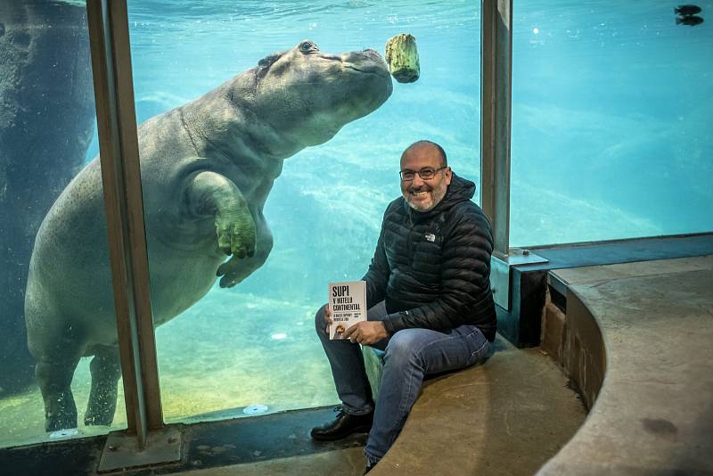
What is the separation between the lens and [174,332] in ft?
46.4

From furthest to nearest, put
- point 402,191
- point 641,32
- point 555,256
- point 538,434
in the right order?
point 641,32 > point 555,256 > point 402,191 > point 538,434

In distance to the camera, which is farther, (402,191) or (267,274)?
(267,274)

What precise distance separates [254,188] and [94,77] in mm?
1859

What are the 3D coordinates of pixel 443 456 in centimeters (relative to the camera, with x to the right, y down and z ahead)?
(33, 82, 229)

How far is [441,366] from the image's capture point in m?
2.83

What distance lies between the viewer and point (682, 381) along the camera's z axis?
1.78m

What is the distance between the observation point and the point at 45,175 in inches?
130

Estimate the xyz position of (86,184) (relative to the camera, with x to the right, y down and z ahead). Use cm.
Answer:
(-155, -31, 350)

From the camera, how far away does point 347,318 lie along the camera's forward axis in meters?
2.91

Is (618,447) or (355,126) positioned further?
(355,126)

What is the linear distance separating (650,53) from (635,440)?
716 inches

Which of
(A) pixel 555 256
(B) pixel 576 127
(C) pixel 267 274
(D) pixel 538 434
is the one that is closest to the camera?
(D) pixel 538 434

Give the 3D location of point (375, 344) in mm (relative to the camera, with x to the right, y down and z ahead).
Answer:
(99, 550, 3150)

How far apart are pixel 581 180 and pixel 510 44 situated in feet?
137

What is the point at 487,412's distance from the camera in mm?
2609

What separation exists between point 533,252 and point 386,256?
999mm

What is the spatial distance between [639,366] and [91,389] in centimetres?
356

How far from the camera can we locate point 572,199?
127 feet

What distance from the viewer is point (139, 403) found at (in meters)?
3.24

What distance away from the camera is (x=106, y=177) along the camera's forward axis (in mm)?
3045

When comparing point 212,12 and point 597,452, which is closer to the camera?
point 597,452

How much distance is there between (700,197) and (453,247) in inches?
1870
